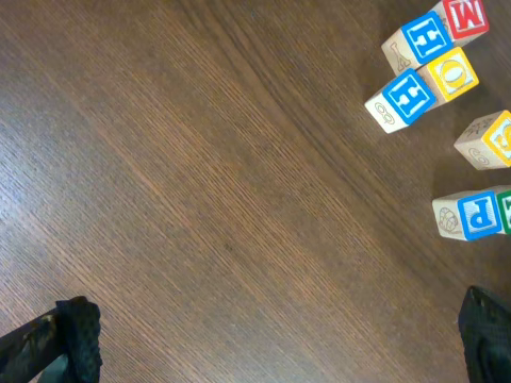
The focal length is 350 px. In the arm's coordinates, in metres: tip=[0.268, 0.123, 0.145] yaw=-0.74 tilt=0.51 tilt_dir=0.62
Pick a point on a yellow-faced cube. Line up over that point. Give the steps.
Yellow-faced cube: at (496, 138)
Going straight down, the gripper lands at: (241, 248)
Error right in the image ≈ 0.178 m
Error up in the image ≈ 0.079 m
Image right, in the arm's axes = (cos(yaw), sin(yaw)) = (cos(-0.74), sin(-0.74)) = (0.738, -0.674)
Image up, in the arm's axes = (-sin(yaw), cos(yaw)) = (0.674, 0.738)
Move = error right × image right + error up × image up = 0.178 × (0.738, -0.674) + 0.079 × (0.674, 0.738) = (0.185, -0.062) m
Target = tip + move = (0.268, 0.123) + (0.185, -0.062) = (0.453, 0.061) m
Distance to move = √(0.185² + (-0.062)²) = 0.195 m
Lined up before the move (within 0.02 m)? 0.195 ≥ 0.02, so no
